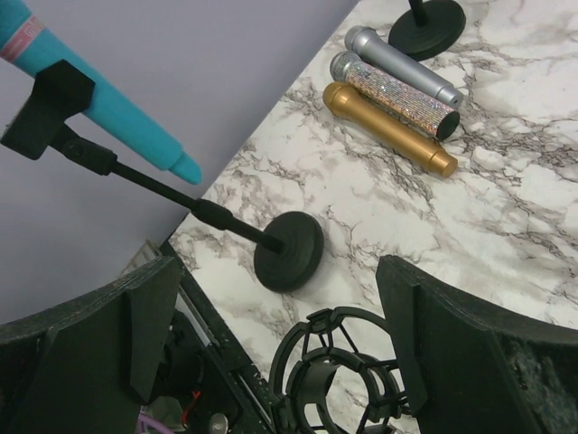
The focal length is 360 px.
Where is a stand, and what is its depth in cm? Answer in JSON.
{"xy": [290, 244], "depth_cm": 45.2}
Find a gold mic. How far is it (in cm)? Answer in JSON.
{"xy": [341, 99], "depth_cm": 50.3}
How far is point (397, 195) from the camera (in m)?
0.44
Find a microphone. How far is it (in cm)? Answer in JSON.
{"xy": [364, 41], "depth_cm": 53.2}
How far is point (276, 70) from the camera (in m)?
0.68
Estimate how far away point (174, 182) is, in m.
0.66
